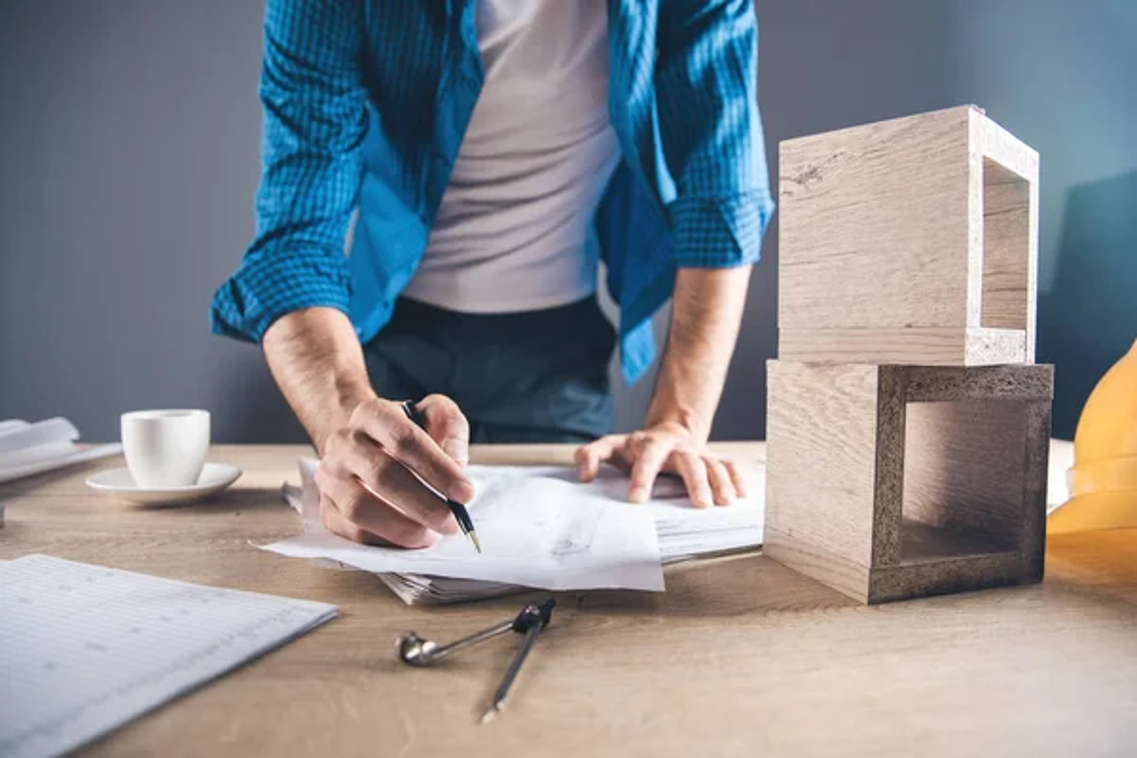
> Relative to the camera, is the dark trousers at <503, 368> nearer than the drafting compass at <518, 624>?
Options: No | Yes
No
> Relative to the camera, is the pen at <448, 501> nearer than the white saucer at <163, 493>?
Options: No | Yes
Yes
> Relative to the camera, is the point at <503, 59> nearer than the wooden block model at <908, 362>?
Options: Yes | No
No
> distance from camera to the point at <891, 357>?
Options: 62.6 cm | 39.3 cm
62.6 cm
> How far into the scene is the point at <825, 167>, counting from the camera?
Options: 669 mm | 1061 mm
669 mm
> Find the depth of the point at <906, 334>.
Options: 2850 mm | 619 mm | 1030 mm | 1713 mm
619 mm
